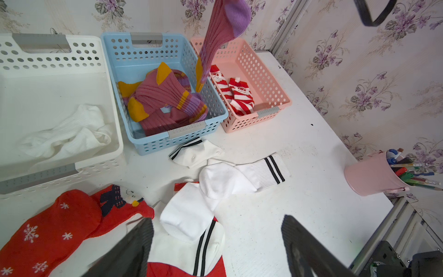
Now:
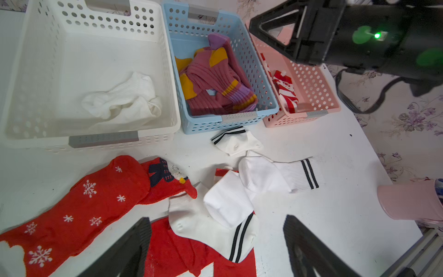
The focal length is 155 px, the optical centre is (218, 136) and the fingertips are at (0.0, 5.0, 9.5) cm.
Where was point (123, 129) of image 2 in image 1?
[61, 164]
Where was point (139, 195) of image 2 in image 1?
[89, 229]
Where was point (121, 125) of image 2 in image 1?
[63, 160]
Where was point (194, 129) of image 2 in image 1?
[147, 149]
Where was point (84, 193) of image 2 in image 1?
[24, 239]
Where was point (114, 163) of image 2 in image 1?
[59, 200]
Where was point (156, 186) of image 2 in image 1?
[107, 215]
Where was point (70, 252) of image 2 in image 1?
out of view
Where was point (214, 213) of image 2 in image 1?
[173, 229]
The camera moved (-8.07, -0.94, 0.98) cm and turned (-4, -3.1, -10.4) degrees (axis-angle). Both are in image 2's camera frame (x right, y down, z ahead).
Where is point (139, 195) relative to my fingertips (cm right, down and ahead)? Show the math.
Match in image 1: (89, 229)
Lens distortion: small
Without the rotation = (89, 229) rotated by (4, 3.1, 10.4) degrees = (94, 189)
Parallax in x = 94 - 139 = -45 px
Pixels from centre = 94 - 218 = -124 px
Depth = (focal length * move right - pixels from centre * move ahead) / parallax = (155 * (-8.07) - (-124) * 0.98) / (-45) = (-1250.85 - (-121.52)) / (-45) = -1129.33 / (-45) = 25.1 cm
Right of the camera ≈ -12.8 cm
Down from the camera ≈ 9.0 cm
Offset = (right, down, depth) - fingertips = (-12.8, 9.0, 25.1) - (0.0, 5.0, 9.5) = (-12.8, 4.0, 15.6) cm
Between the fingers? no
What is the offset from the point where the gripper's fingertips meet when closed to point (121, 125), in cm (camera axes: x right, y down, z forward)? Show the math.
Match in image 1: (63, 160)
Lens distortion: small
Without the rotation = (63, 160) rotated by (4, 3.1, 10.4) degrees = (78, 122)
Parallax in x = 78 - 121 = -43 px
Pixels from centre = 78 - 218 = -140 px
Depth = (focal length * move right - pixels from centre * move ahead) / parallax = (155 * (-8.07) - (-140) * 0.98) / (-43) = (-1250.85 - (-137.2)) / (-43) = -1113.65 / (-43) = 25.9 cm
Right of the camera = (x - centre x) * depth / focal length = (121 - 218) * 25.9 / 155 = -16.2 cm
Down from the camera = (y - centre y) * depth / focal length = (125 - 136) * 25.9 / 155 = -1.8 cm
Offset = (right, down, depth) - fingertips = (-16.2, -1.8, 25.9) - (0.0, 5.0, 9.5) = (-16.2, -6.8, 16.4) cm
Between the fingers? no
